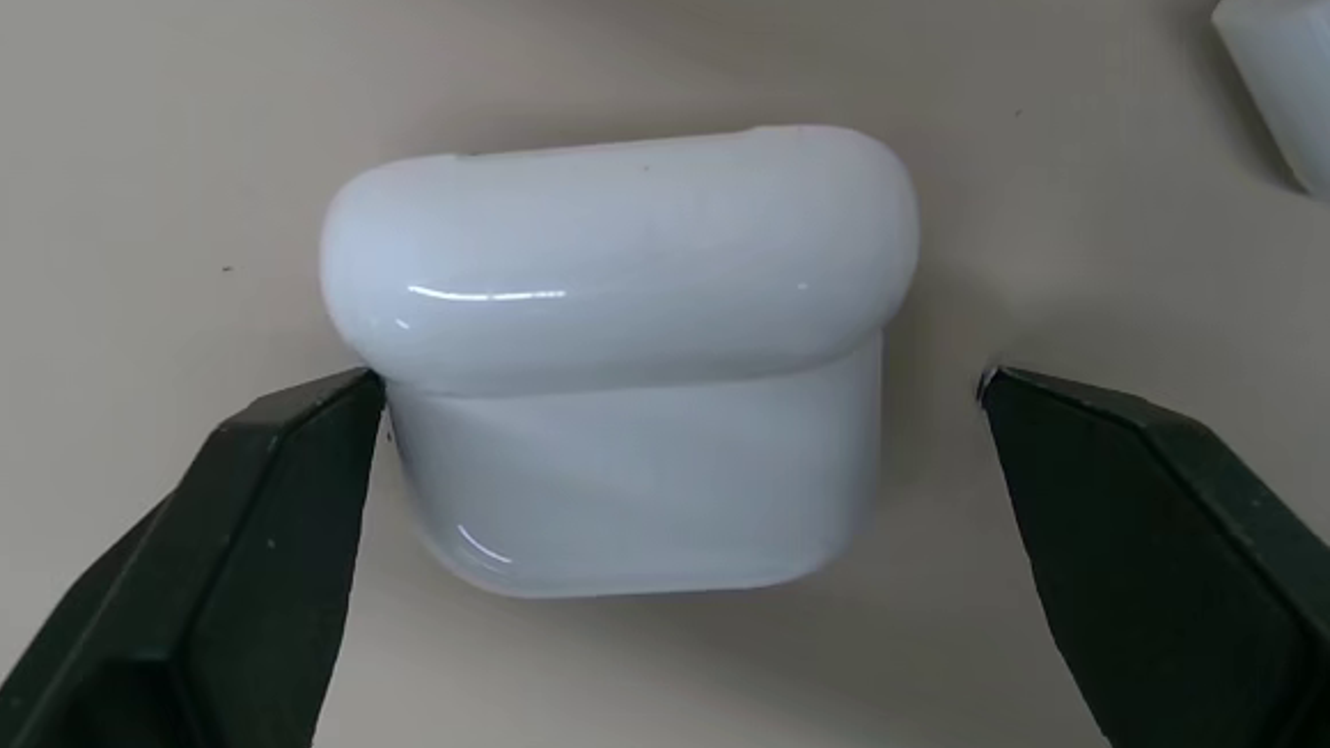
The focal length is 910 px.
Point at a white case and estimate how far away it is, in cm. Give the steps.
Location: (620, 386)
Endpoints: (389, 388), (880, 347)
Size in pixels = √((880 − 389)² + (388 − 347)²) = 493 px
Real size ≈ 4.7 cm
Depth = focal length × real size / size in pixels = 910 × 4.7 / 493 = 8.7 cm
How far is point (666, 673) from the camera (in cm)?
10.2
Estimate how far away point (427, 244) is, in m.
0.08
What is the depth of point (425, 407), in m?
0.09
